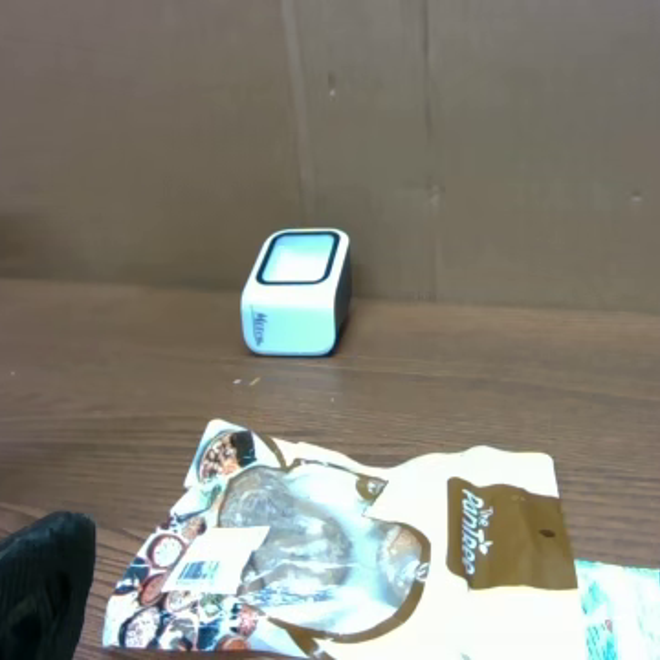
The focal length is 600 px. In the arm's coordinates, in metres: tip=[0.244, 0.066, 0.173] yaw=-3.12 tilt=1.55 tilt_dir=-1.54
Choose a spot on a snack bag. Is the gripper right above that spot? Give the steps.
Snack bag: pixel (319, 556)
Going straight down, the gripper lands: below the image
Offset right in the image: about -0.045 m
Offset up in the image: about 0.153 m
Image right, in the arm's axes = (cos(yaw), sin(yaw)) = (cos(-3.12), sin(-3.12)) = (-1.000, -0.022)
Image up, in the arm's axes = (-sin(yaw), cos(yaw)) = (0.022, -1.000)
Move = offset right * image right + offset up * image up = -0.045 * (-1.000, -0.022) + 0.153 * (0.022, -1.000) = (0.048, -0.152) m
Target = tip + move = (0.244, 0.066) + (0.048, -0.152) = (0.292, -0.086) m
Distance to move = sqrt(0.048^2 + (-0.152)^2) = 0.159 m
Lined up (within 0.02 m)? 0.159 >= 0.02, so no
